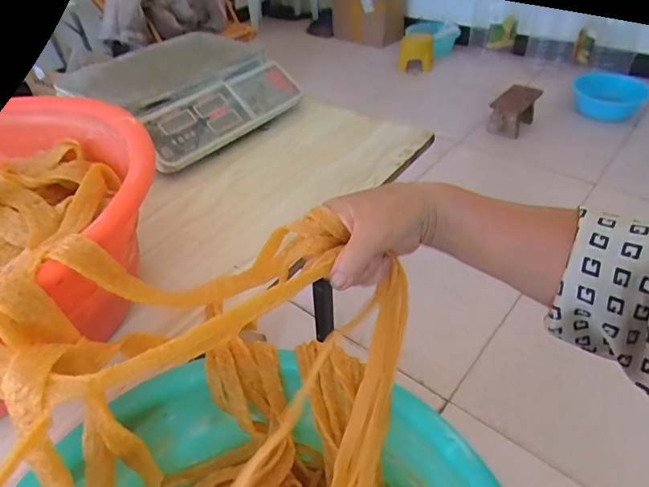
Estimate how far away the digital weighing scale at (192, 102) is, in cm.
87.9
